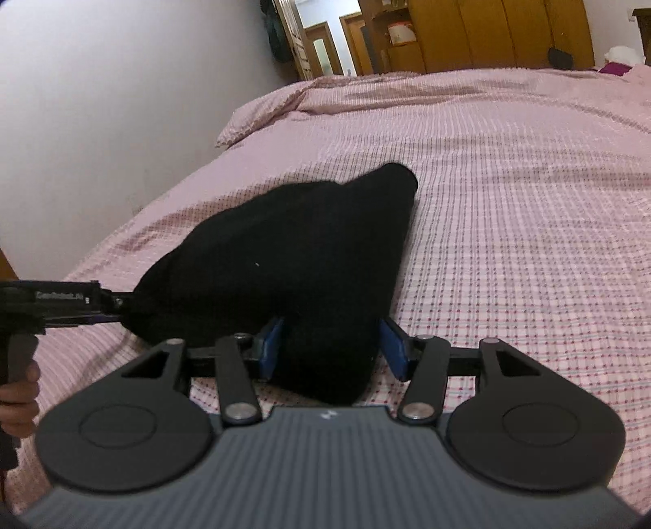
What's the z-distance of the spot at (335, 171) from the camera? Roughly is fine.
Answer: About 41 centimeters.
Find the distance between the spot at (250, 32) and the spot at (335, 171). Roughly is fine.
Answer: 273 centimeters or so.
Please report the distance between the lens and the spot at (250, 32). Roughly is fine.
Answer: Close to 218 centimeters.
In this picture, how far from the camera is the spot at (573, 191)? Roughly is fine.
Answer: It's roughly 23 centimeters from the lens.
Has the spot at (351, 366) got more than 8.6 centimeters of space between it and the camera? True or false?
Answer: true
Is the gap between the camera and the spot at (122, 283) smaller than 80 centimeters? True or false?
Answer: true
